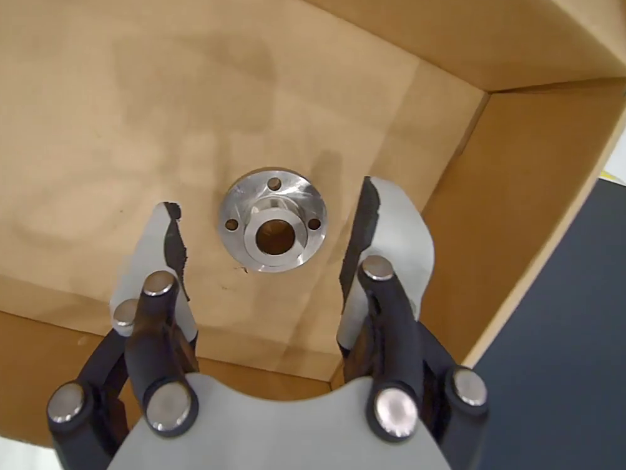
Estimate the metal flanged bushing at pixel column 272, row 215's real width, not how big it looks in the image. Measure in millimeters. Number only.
53
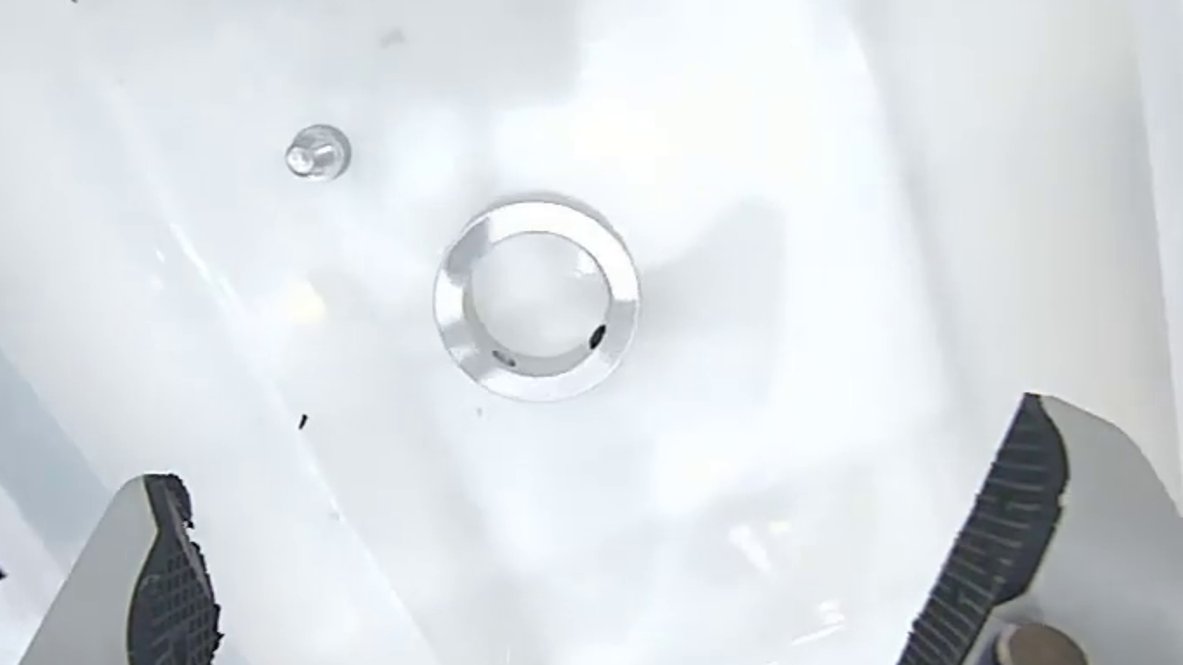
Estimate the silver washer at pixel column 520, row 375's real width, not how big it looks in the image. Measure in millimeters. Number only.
52
